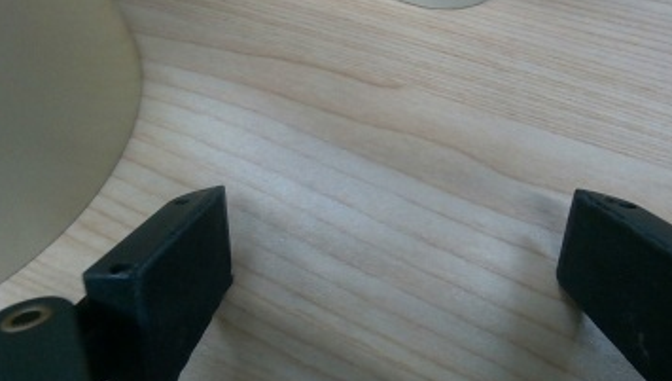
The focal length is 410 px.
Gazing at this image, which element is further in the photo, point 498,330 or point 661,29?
point 661,29

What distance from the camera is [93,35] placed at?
10.9 centimetres

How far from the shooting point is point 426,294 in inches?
3.94

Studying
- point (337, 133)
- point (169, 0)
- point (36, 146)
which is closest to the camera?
point (36, 146)

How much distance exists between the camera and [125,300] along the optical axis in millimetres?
61

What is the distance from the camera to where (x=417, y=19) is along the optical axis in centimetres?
14.4

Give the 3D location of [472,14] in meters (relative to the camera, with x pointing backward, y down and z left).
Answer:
(-0.144, -0.063, -0.048)

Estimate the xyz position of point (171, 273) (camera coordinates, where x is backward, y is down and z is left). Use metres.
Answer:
(-0.068, 0.014, 0.027)

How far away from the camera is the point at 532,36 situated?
5.42 inches

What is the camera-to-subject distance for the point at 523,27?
0.140 meters

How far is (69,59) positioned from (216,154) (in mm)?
41

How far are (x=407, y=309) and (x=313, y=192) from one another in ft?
0.132

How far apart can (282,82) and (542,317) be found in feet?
0.328

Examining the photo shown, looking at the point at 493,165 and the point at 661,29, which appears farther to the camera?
the point at 661,29

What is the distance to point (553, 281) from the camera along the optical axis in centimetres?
10.0

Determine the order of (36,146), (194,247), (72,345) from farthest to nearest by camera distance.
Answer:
(36,146)
(194,247)
(72,345)

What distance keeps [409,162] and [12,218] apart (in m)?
0.100

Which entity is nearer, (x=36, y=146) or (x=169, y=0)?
(x=36, y=146)

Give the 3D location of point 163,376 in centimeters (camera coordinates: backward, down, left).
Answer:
(-6.6, 3.0, 2.7)

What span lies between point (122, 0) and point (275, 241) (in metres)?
0.114

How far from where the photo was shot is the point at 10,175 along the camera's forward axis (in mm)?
93

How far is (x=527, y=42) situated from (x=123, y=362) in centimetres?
14.4

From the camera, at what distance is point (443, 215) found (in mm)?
109
